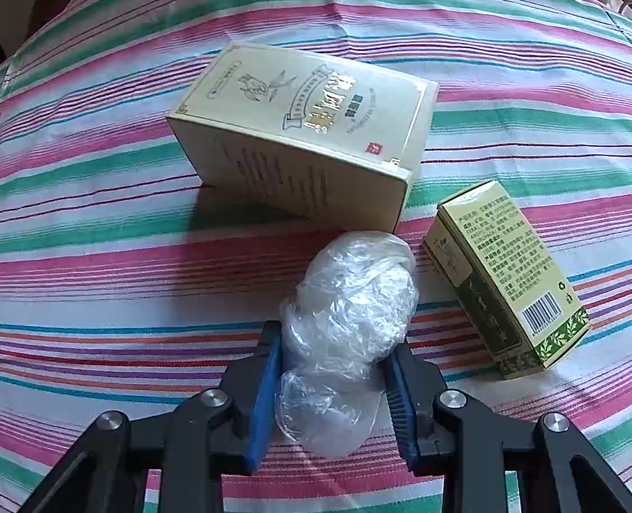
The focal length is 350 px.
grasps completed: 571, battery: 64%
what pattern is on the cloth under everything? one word Striped
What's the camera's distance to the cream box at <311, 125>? 11.4 cm.
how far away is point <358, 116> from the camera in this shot 11.3 cm.
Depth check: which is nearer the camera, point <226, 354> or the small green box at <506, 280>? The small green box at <506, 280>.
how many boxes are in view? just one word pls Two
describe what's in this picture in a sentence A black and blue two-jaw gripper is around a crumpled clear plastic bundle on a striped cloth, with a larger cream box and a smaller green and cream box nearby.
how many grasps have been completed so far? 571 grasps have been completed.
